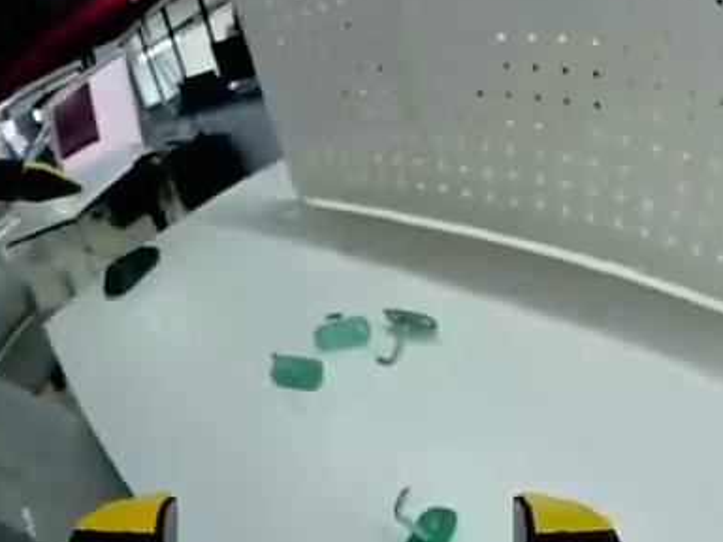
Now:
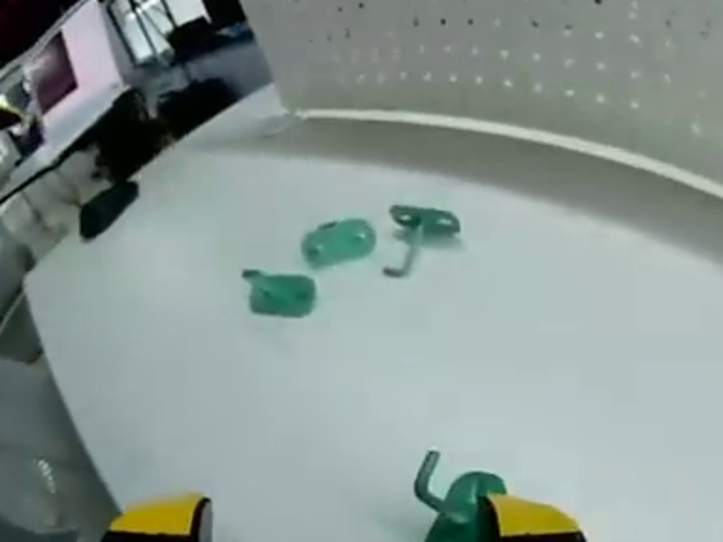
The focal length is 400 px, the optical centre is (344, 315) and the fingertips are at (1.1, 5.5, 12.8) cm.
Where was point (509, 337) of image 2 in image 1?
[469, 414]
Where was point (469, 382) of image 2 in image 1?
[437, 446]
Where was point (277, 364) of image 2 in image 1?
[291, 426]
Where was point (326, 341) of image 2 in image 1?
[328, 412]
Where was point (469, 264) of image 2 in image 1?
[448, 357]
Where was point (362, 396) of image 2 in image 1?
[357, 453]
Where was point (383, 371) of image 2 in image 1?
[373, 436]
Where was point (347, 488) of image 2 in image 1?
[346, 517]
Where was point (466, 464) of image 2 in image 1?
[433, 500]
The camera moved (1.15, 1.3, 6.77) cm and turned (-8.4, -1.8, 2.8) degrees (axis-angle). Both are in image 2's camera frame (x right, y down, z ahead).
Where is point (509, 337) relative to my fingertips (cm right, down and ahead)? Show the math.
Same point in image 1: (469, 414)
Lens distortion: small
With the camera's turn undone = (469, 414) rotated by (8.4, 1.8, -2.8) degrees = (483, 348)
Shift in x = 483 - 509 = -26 px
Pixels from centre = 483 - 344 = 139 px
Depth = (focal length * move right - pixels from centre * move ahead) / shift = (400 * 1.15 - 139 * 6.77) / (-26) = (460 - 941.03) / (-26) = -481.03 / (-26) = 18.5 cm
Right of the camera: about 8.1 cm
Down from the camera: about 1.1 cm
From the fingertips = (right, down, depth) - fingertips = (8.1, 1.1, 18.5) - (1.1, 5.5, 12.8) = (7.0, -4.4, 5.7) cm
Between the fingers? no
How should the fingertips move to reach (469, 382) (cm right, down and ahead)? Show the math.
Same point in image 1: (437, 446)
Lens distortion: too large to triangulate
Estimated depth: about 16.7 cm
Right of the camera: about 5.5 cm
Down from the camera: about 3.0 cm
From the fingertips = (right, down, depth) - fingertips = (5.5, 3.0, 16.7) - (1.1, 5.5, 12.8) = (4.4, -2.5, 3.9) cm
Between the fingers? no
